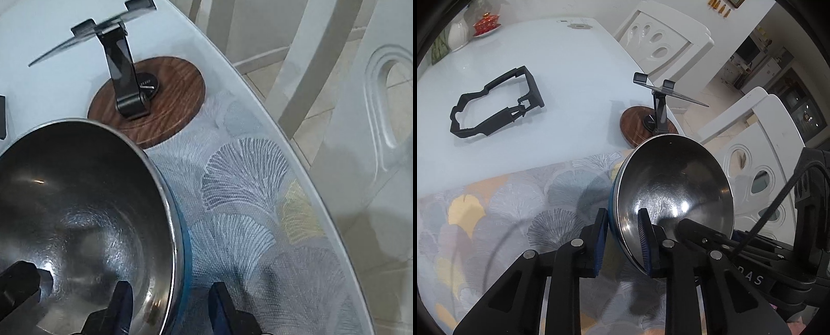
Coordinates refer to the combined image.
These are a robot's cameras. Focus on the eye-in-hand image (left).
Which one is closer up, the spot at pixel x=2, y=235 or the spot at pixel x=155, y=180?
the spot at pixel x=155, y=180
Does the spot at pixel x=91, y=35 lie farther from the camera than the spot at pixel x=18, y=242? True or false?
true
how far is the spot at pixel x=285, y=159 from the spot at pixel x=135, y=37 in real life
7.6 inches
Which is nearer in depth, the spot at pixel x=285, y=159 or the spot at pixel x=135, y=37?
the spot at pixel x=285, y=159
What depth does the camera see the spot at pixel x=12, y=307 at?
3.3 inches
Say how far the spot at pixel x=18, y=242 is from the spot at pixel x=2, y=235.
0.4 inches
